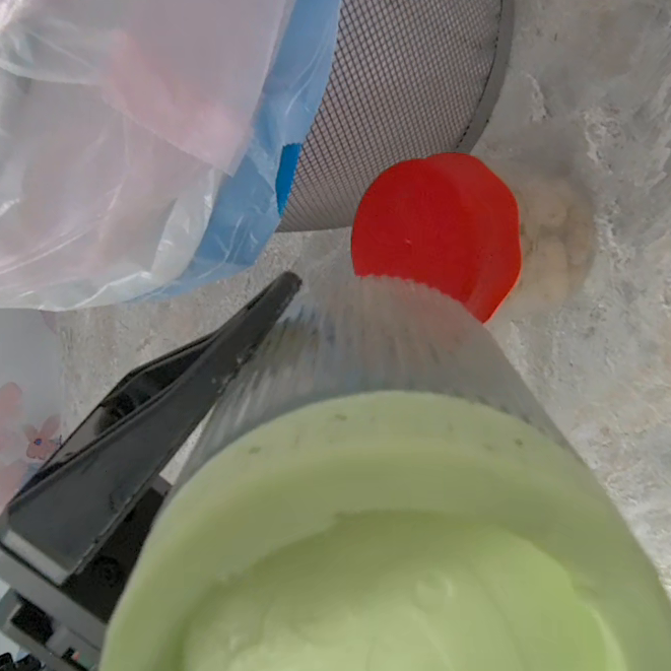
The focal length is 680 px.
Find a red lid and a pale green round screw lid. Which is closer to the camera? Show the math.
Red lid: pixel (434, 231), depth ≈ 27.7 cm
Pale green round screw lid: pixel (394, 663), depth ≈ 8.8 cm
Comparison: 8.8 < 27.7
Answer: pale green round screw lid
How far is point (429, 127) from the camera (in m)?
0.35
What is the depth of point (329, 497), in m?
0.08
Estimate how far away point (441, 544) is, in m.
0.09
